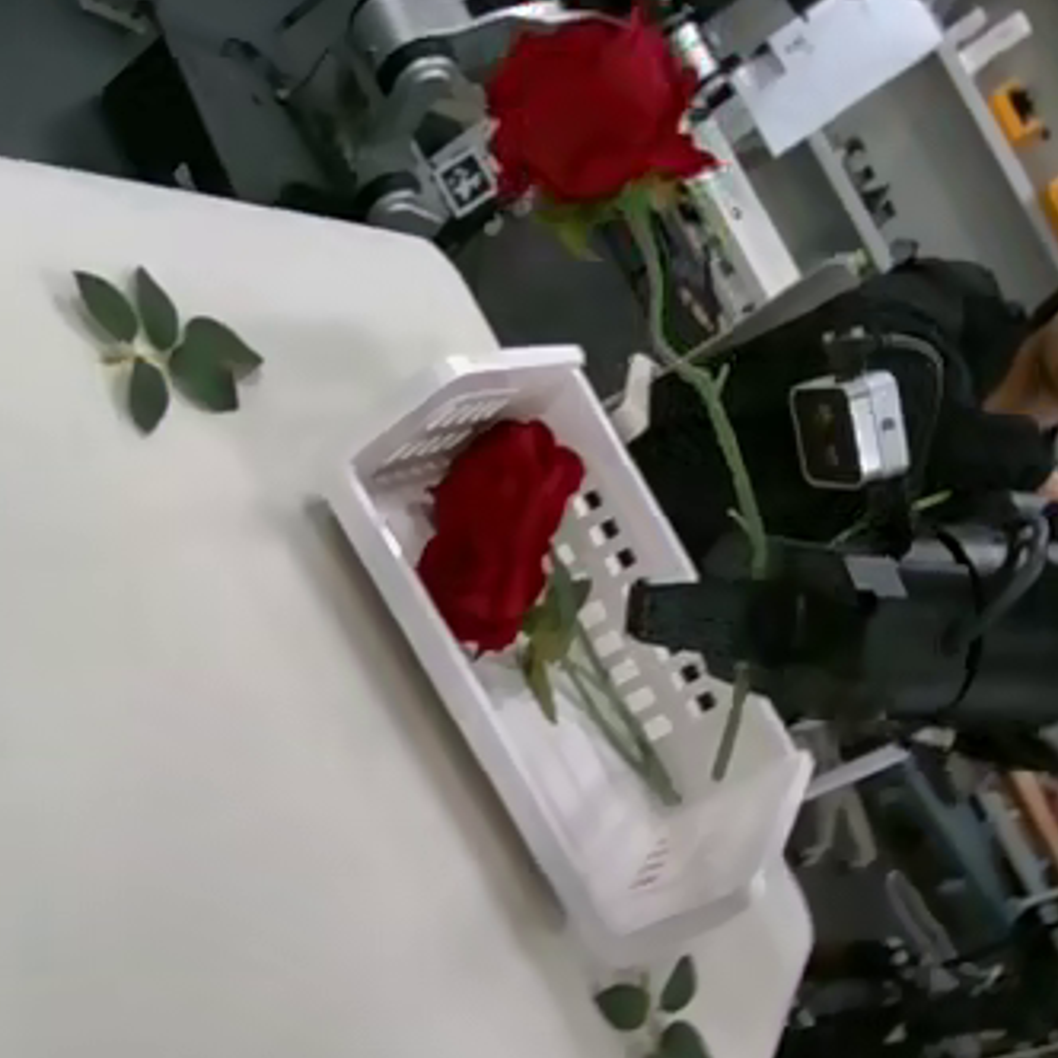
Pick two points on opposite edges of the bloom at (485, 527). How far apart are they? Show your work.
True span ≈ 8.0 cm
Edge pixels: (435, 509), (546, 549)
Span in pixels = √((546 - 435)² + (549 - 509)²) = 118 px
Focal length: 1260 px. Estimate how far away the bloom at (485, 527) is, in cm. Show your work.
Depth = focal length × true span / span in pixels = 1260 × 8.0 / 118 = 85.4 cm
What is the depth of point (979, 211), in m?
4.36
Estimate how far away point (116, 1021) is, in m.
0.47
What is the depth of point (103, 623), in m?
0.56
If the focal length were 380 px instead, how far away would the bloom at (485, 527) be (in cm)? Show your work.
Depth = focal length × true span / span in pixels = 380 × 8.0 / 118 = 25.8 cm
